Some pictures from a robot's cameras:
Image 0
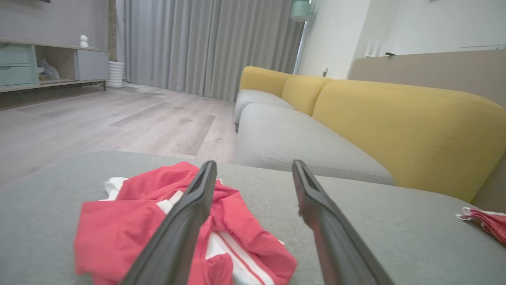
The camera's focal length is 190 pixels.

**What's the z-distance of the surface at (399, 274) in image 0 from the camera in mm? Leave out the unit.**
234

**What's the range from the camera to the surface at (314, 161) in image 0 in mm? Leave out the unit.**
665

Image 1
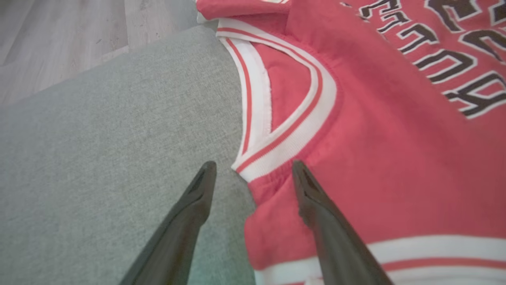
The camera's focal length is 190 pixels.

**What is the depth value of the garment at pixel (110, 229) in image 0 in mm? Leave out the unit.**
178

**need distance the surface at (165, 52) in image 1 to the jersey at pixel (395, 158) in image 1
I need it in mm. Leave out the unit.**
225

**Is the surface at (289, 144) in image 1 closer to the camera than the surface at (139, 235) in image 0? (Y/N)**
Y

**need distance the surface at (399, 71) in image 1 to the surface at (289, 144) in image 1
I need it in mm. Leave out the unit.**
79

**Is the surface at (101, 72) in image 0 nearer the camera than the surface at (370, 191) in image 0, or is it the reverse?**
surface at (370, 191) in image 0

